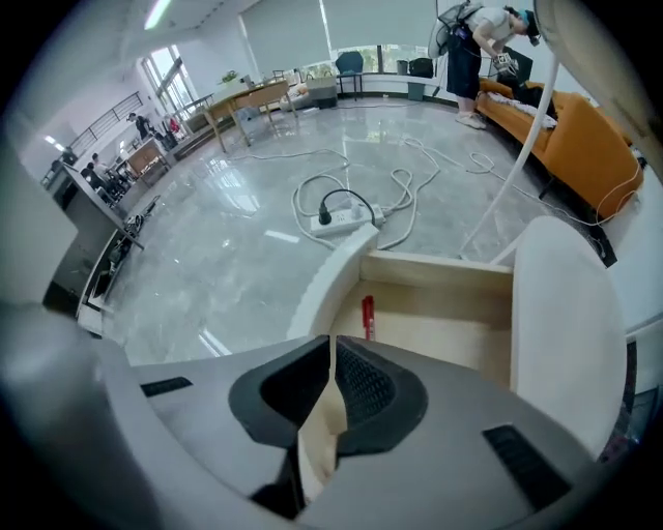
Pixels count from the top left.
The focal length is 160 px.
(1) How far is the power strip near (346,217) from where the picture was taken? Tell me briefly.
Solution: Approximately 409 millimetres.
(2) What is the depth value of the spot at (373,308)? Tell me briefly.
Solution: Roughly 221 millimetres from the viewpoint.
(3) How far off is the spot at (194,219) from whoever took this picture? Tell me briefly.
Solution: It's about 619 millimetres away.
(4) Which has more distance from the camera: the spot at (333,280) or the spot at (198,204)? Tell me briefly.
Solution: Probably the spot at (198,204).
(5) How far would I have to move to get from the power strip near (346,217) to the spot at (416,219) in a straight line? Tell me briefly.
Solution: Looks like 204 millimetres.
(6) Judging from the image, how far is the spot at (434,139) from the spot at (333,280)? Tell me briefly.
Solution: Just about 1104 millimetres.
